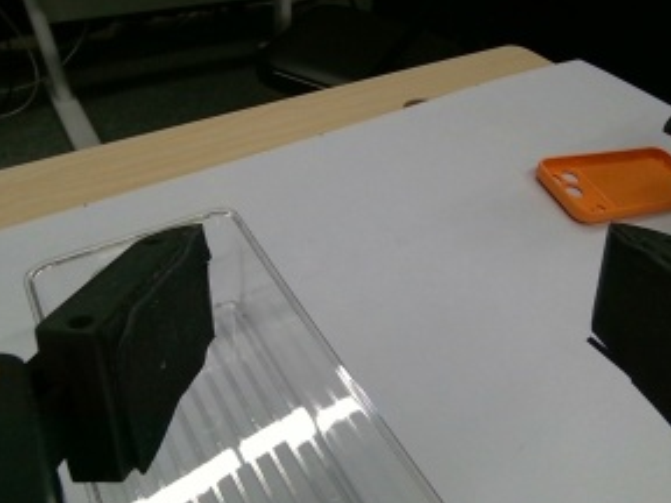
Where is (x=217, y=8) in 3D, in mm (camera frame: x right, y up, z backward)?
(-483, 1010, -2133)

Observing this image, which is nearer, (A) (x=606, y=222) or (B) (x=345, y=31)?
(A) (x=606, y=222)

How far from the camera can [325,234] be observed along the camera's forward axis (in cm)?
36.9

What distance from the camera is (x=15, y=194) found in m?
0.404

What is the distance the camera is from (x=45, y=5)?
1.436 meters

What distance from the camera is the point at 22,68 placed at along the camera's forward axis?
1.728 metres

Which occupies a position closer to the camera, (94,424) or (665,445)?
(94,424)

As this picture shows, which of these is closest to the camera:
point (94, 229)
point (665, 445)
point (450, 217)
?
point (665, 445)

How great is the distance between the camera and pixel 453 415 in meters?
0.274

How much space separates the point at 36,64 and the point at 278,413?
1871 mm

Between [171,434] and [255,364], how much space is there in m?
0.056

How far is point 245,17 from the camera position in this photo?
2.188 meters

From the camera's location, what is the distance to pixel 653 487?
9.86 inches

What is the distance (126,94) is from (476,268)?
5.346ft

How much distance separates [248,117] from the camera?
0.506 metres

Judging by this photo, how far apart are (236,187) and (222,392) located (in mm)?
176

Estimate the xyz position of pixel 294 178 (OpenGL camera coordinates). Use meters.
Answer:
(-0.032, 0.059, -0.411)

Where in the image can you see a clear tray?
[276,404]
